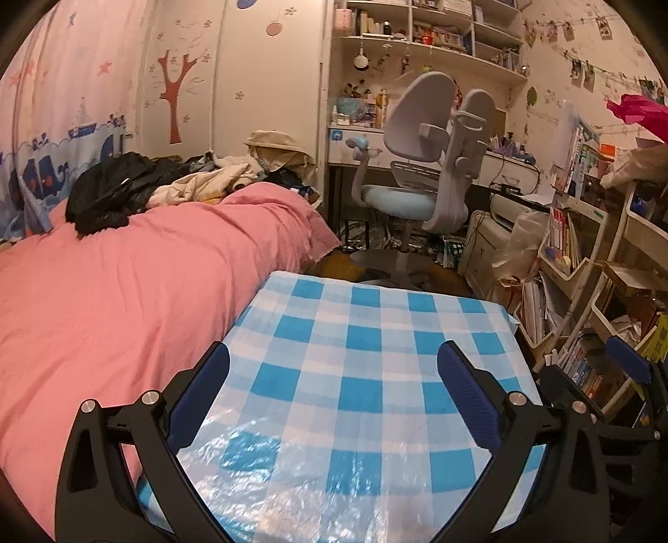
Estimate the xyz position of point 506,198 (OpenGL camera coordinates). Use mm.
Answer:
(885, 368, -1050)

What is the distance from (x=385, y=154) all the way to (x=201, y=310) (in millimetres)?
1177

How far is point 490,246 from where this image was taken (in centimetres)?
110.9

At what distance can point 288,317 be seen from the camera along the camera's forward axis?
43.3cm

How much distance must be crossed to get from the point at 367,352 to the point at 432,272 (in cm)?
129.1

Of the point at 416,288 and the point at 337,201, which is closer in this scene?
the point at 416,288

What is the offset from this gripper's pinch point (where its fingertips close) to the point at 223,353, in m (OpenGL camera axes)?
(-0.048, -0.002, 0.026)

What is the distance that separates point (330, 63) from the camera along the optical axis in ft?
3.197

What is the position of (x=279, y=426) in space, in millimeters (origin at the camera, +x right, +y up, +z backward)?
(-61, -180, -256)

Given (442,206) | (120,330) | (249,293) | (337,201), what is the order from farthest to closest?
(337,201)
(442,206)
(249,293)
(120,330)

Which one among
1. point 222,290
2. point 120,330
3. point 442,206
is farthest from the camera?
point 442,206

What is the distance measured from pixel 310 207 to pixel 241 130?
75.7cm

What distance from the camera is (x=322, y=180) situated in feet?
4.060

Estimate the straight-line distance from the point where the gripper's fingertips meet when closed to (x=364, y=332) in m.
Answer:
0.296

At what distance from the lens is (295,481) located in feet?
0.645

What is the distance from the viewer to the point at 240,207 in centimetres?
71.0

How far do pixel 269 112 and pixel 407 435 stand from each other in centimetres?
141.3

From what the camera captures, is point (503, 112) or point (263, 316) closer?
point (263, 316)

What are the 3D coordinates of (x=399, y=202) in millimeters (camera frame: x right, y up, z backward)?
(219, 221, -785)

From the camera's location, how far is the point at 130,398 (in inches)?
7.69

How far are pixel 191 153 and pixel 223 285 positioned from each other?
50.60 inches

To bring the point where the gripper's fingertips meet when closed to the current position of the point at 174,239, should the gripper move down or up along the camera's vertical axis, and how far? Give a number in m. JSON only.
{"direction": "up", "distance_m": 0.113}

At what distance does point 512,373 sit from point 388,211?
621 mm

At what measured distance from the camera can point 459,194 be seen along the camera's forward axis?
27.12 inches

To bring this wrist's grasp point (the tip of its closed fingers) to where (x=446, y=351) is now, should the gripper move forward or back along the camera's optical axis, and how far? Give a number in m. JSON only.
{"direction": "back", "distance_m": 0.028}

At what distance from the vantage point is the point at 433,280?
4.709 feet

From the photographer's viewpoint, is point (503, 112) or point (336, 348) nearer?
point (336, 348)
